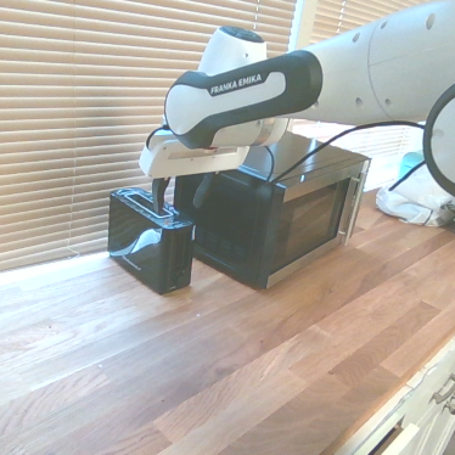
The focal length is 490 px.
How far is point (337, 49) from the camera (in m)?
0.488
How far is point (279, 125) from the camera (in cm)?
68.0
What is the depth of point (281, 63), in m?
0.507
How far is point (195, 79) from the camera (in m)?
0.603
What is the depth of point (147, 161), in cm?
76.9
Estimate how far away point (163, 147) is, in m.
0.755
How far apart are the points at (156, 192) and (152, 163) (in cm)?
9.7
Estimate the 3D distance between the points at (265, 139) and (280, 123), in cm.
3.0
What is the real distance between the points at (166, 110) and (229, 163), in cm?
25.2
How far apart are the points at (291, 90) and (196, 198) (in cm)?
46.1
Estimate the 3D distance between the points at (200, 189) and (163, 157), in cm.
15.7
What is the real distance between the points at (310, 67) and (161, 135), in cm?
33.0
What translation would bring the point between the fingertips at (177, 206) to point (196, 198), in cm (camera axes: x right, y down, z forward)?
3.5, -1.5, 1.8
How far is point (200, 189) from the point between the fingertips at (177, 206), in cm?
5.4
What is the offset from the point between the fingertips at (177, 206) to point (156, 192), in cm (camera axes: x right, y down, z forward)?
-2.7, -1.9, -6.0
